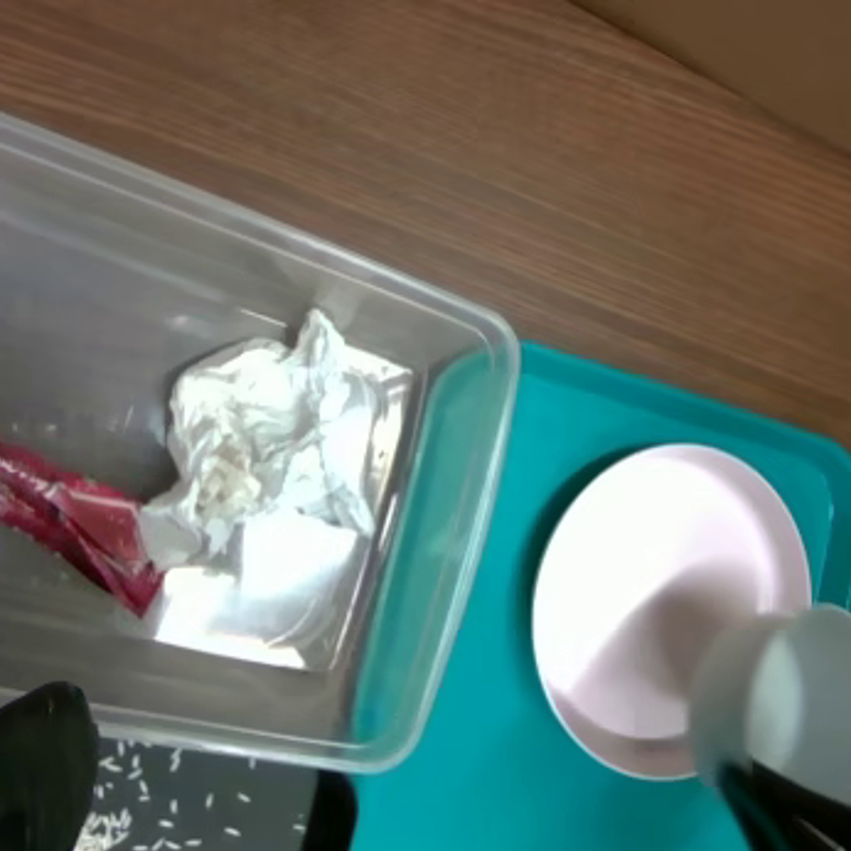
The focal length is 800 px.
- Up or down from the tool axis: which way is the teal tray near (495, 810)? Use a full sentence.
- To aim directly at the teal tray near (495, 810), the end effector must shift, in its own frame, down.
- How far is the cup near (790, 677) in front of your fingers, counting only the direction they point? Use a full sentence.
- Along the gripper's pointing direction, the cup near (790, 677) lies ahead of the fingertips by 22.6 cm.
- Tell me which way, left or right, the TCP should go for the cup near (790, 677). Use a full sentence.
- Relative to the gripper, the cup near (790, 677) is on the right.
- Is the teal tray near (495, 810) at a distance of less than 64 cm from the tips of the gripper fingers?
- yes
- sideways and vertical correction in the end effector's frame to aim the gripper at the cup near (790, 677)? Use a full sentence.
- To line the gripper up with the cup near (790, 677) in its own frame, it should move 15.0 cm right and 19.9 cm down.
